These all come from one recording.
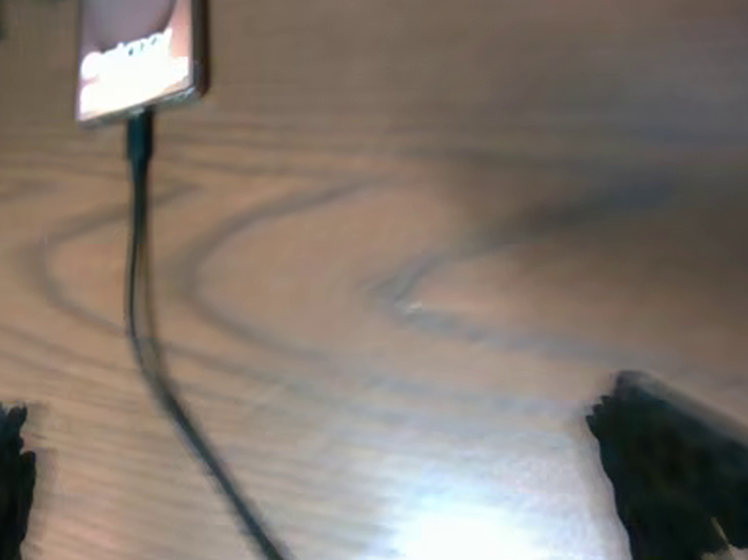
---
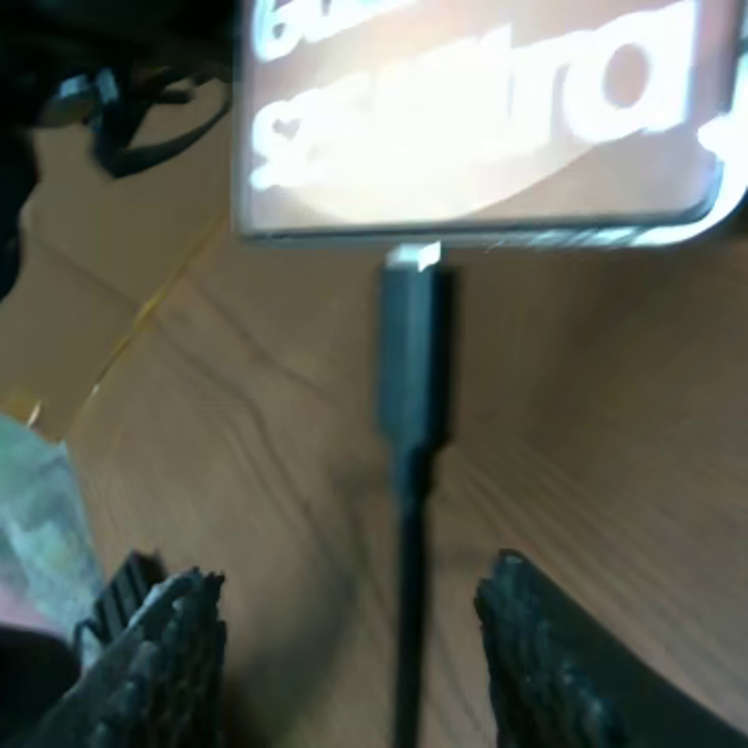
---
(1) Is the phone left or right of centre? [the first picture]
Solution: Left
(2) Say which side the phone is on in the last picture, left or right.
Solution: Right
